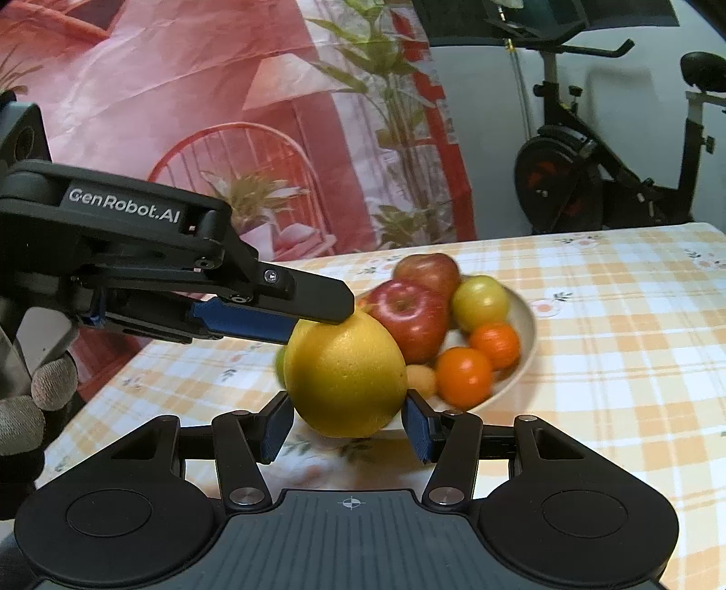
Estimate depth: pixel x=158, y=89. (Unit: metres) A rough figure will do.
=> ~0.50 metres
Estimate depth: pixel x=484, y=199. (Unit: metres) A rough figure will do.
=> ~1.40 metres
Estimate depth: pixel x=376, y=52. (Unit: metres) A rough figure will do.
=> ~0.70 metres
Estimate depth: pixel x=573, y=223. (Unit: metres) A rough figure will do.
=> ~1.08 metres
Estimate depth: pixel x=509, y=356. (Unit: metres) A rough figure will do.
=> ~0.21 metres
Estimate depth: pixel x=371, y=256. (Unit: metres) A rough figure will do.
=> ~0.51 metres
